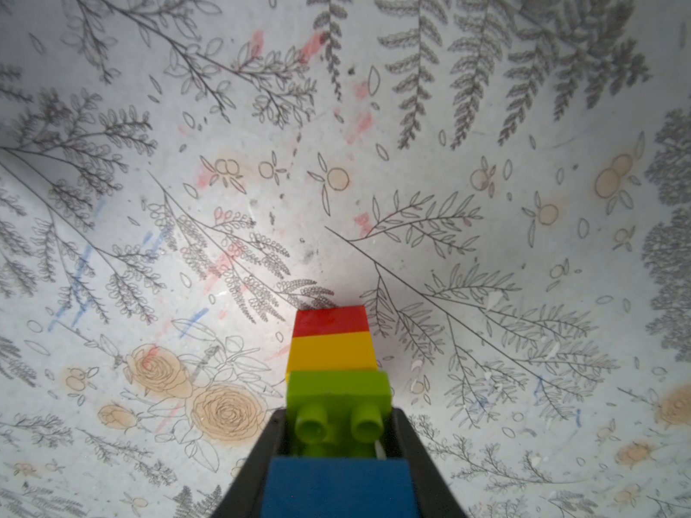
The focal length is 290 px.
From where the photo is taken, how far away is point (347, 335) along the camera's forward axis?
4.48 inches

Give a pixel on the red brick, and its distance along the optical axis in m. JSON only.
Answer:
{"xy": [329, 320], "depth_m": 0.124}

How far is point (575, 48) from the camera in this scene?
102 mm

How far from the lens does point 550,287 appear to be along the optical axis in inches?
5.33

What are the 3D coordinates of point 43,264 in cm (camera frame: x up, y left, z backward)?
(-0.2, 12.7, -11.8)

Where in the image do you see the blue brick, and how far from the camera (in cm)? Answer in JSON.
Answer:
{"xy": [337, 484], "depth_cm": 6.4}

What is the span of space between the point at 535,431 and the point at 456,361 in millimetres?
71

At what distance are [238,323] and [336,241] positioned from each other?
5.8 cm

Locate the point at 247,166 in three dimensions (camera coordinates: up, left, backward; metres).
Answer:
(0.033, 0.037, -0.109)

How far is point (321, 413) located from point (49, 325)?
0.446 feet

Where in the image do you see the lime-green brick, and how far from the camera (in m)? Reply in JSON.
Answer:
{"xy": [337, 387], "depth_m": 0.088}

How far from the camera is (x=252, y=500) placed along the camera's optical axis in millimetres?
60

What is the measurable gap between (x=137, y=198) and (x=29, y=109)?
0.04 meters

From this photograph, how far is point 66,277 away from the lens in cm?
12.0

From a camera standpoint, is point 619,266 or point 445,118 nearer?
point 445,118

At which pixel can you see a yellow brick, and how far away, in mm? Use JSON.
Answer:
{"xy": [331, 354], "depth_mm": 105}

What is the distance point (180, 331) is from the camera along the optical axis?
0.13m

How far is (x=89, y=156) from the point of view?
0.10 m

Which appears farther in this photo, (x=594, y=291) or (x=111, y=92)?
(x=594, y=291)

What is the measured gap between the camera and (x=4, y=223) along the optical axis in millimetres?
111
